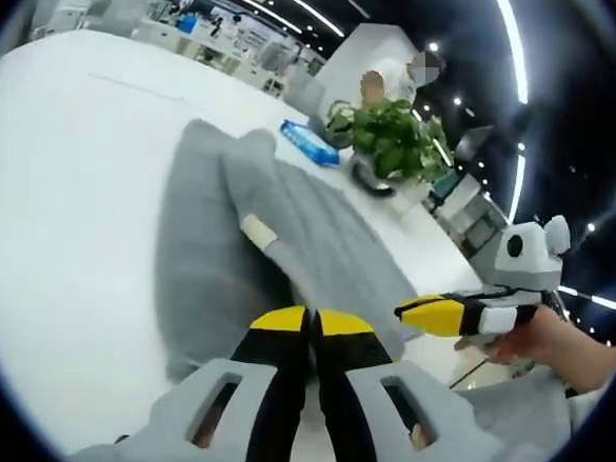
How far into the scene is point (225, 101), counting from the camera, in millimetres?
470
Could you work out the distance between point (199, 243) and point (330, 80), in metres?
3.901
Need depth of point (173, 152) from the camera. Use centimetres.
21.7
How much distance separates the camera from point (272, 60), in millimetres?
2625
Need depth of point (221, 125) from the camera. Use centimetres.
35.3
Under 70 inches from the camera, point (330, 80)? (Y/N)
N.
